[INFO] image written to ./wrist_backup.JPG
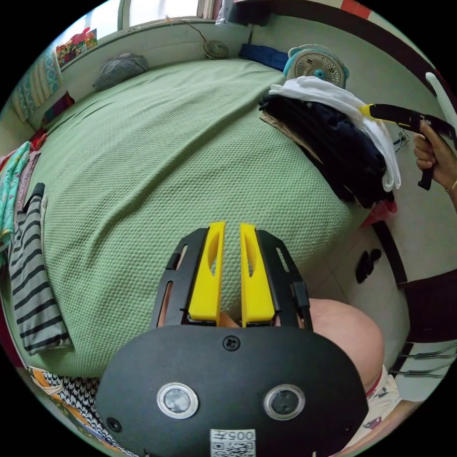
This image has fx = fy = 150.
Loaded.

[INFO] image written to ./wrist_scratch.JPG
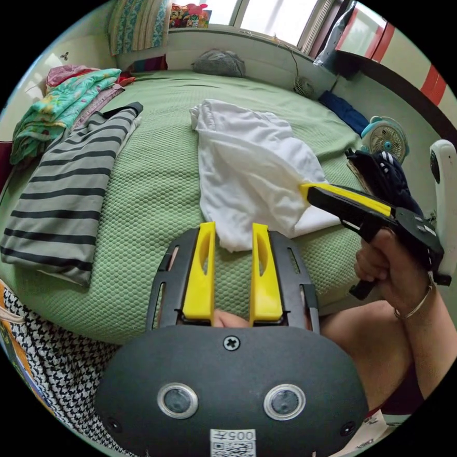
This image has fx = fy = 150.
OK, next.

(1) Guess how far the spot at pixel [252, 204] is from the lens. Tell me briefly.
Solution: 23.1 centimetres from the camera.
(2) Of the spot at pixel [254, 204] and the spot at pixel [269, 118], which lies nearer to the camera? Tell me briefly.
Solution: Looks like the spot at pixel [254, 204].
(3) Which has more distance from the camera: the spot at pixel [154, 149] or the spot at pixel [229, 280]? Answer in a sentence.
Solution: The spot at pixel [154, 149] is further.
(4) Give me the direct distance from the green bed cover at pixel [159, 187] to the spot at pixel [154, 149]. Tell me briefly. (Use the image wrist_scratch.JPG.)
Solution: About 10.1 centimetres, straight-line.
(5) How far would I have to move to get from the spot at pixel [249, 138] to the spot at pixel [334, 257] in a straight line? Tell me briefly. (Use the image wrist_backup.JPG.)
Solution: Close to 91.7 centimetres.
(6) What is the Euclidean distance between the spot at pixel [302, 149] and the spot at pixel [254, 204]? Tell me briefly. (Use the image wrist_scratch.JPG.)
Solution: Roughly 23.9 centimetres.
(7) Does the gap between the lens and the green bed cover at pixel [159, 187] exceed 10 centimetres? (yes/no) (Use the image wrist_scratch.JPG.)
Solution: yes
